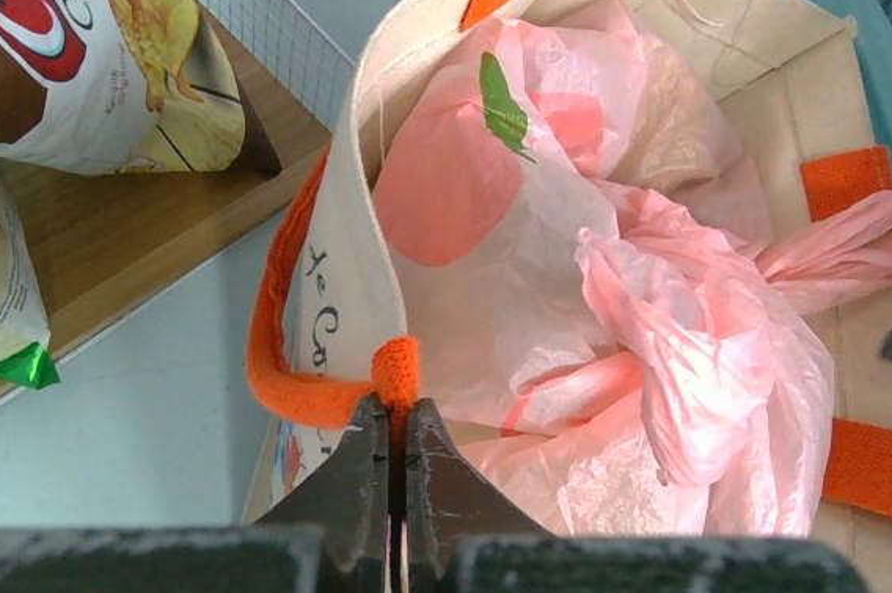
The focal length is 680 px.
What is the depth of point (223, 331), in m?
0.409
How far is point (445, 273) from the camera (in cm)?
19.5
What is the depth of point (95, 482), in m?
0.358
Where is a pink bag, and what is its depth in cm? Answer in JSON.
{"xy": [624, 358], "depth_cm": 18.1}
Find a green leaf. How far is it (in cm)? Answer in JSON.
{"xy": [504, 115], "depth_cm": 21.3}
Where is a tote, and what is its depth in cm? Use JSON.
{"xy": [768, 49], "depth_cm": 30.6}
